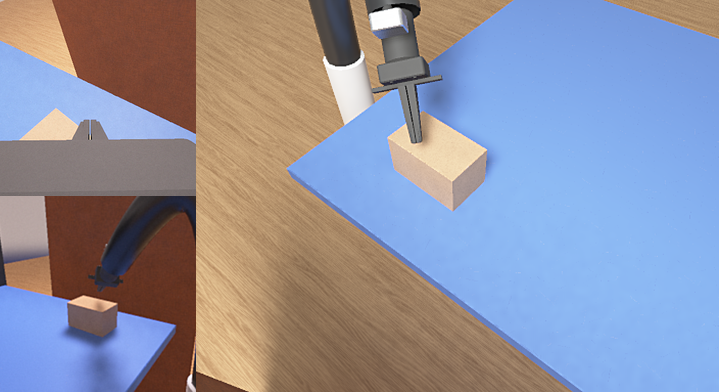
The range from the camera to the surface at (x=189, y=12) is 45.0 cm.
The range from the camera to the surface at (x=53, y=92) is 34.3 cm.
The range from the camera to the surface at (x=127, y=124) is 27.2 cm.
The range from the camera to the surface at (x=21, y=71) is 41.0 cm.
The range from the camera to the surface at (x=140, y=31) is 59.3 cm.
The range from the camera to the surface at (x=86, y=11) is 68.5 cm.
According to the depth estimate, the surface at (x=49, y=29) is 215.8 cm from the camera.
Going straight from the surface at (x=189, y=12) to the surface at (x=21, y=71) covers 49.0 cm.
